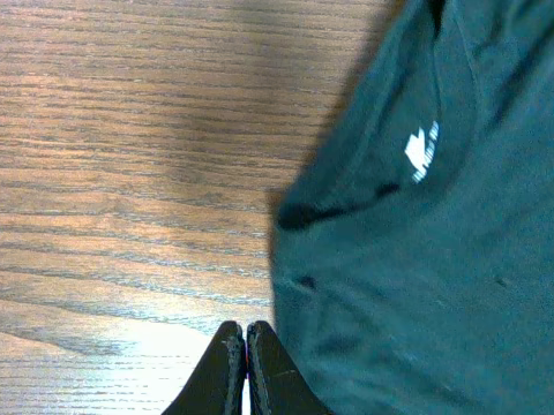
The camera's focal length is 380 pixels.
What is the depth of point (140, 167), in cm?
19.0
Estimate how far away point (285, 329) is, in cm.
18.7
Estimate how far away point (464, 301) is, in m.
0.187
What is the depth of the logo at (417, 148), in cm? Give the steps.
True span ≈ 1.4 cm
Edges: (406, 144), (433, 155)
Span in the image = sqrt((433 - 406)^2 + (155 - 144)^2) = 29 px
Distance from the camera = focal length * true span / span in the image = 380 * 1.4 / 29 = 18.3 cm
